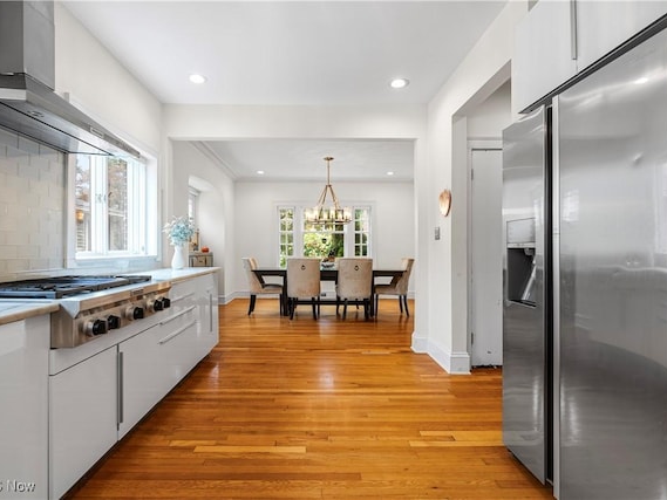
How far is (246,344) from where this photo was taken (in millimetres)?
4445

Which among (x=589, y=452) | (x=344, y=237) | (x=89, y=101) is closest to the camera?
(x=589, y=452)

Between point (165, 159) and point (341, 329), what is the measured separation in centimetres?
303

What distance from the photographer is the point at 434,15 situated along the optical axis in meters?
2.58

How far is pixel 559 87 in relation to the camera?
1582mm

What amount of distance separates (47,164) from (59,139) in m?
0.23

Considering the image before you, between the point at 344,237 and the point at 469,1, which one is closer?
the point at 469,1

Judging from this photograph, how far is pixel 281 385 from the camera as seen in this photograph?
311cm

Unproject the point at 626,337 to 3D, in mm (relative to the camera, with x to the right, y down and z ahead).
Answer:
(921, 276, 1194)

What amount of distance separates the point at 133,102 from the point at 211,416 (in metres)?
2.75

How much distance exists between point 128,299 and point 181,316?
933 mm

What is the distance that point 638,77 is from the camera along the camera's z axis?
1145mm

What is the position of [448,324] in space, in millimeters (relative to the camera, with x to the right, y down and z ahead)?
(1050, 684, 3513)

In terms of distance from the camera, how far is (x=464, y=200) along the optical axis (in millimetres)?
3438

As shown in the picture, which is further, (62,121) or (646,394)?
(62,121)

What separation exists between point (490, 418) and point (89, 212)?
3.26 m

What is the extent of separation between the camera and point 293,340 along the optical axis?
4.69 meters

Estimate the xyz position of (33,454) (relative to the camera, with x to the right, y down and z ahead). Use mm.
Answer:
(-1079, 739, 1432)

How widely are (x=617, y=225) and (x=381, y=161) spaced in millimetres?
5875

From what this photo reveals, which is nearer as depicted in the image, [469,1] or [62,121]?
[62,121]

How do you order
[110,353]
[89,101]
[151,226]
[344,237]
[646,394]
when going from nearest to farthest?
[646,394], [110,353], [89,101], [151,226], [344,237]

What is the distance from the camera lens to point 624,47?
4.14 ft

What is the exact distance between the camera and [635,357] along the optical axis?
1159 millimetres
